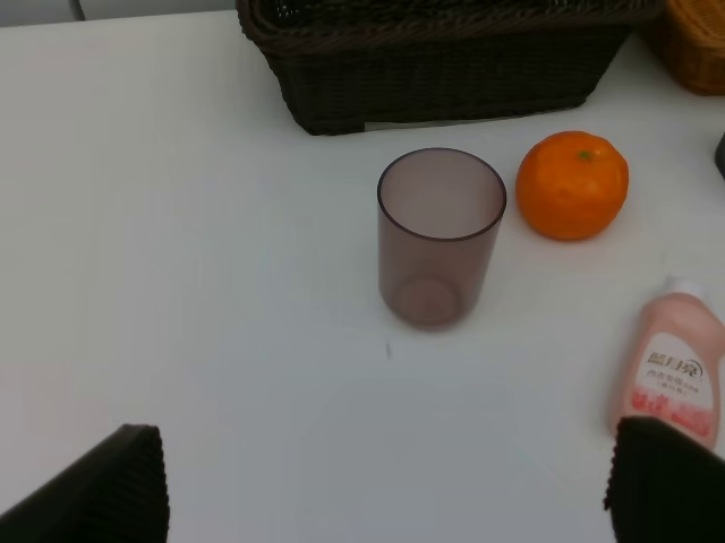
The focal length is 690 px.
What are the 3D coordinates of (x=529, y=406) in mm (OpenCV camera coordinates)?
(100, 83, 408)

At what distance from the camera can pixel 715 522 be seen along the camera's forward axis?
0.088 meters

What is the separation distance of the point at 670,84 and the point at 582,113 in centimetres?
9.5

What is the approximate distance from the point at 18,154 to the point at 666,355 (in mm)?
478

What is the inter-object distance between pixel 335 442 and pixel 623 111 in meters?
0.380

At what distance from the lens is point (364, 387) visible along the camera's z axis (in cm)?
41.3

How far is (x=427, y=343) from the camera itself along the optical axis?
43.4 cm

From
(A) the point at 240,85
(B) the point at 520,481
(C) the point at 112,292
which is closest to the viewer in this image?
(B) the point at 520,481

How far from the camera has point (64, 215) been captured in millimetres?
495

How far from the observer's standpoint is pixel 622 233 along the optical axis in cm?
49.6

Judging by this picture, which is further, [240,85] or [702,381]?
[240,85]

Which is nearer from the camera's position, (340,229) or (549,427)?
(549,427)

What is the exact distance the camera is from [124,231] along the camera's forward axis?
0.487 m

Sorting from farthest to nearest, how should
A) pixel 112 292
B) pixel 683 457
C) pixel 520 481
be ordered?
pixel 112 292, pixel 520 481, pixel 683 457

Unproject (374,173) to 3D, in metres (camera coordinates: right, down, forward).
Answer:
(0.011, -0.072, 0.529)

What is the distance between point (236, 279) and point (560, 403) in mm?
220

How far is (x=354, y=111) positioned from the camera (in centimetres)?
52.5

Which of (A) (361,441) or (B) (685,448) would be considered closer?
(B) (685,448)

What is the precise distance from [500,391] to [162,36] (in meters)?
0.449

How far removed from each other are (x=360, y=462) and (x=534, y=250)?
7.80 inches

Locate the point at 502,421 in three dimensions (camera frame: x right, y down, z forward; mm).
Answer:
(82, 90, 402)

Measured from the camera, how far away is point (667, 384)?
0.387m

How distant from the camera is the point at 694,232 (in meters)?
0.498
